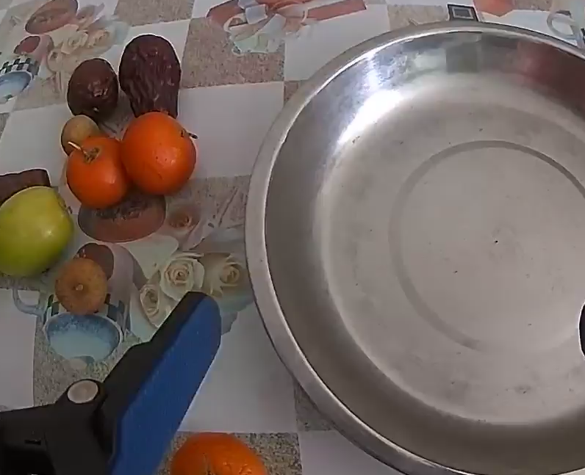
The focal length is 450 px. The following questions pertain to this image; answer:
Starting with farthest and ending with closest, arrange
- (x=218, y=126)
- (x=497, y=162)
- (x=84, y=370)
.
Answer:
(x=218, y=126) > (x=497, y=162) > (x=84, y=370)

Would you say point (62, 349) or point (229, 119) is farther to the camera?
point (229, 119)

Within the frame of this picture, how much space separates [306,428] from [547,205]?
0.514 feet

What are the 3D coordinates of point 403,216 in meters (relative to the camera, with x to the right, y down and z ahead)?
(0.052, -0.009, 0.206)

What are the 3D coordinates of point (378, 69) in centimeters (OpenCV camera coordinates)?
(4.2, -8.5, 21.3)

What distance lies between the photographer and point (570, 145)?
0.210 m

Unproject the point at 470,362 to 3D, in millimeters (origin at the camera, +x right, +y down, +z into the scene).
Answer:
(73, 55, 177)

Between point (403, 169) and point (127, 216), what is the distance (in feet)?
0.467

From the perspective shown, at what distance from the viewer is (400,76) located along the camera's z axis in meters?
0.220

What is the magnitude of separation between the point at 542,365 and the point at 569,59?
167mm

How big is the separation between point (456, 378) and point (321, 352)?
0.193 feet

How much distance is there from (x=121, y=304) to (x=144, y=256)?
0.085ft

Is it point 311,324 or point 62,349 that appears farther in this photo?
point 62,349

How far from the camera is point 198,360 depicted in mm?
107

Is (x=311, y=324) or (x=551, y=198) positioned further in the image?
(x=551, y=198)

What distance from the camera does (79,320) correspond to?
0.661ft

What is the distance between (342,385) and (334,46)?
192 mm

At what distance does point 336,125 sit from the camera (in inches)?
8.38

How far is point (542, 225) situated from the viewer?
19.7 centimetres

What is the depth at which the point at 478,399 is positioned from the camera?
0.170m

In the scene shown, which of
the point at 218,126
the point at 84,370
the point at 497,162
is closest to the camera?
the point at 84,370

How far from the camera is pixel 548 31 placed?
243 mm

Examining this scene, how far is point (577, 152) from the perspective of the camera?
0.208 meters
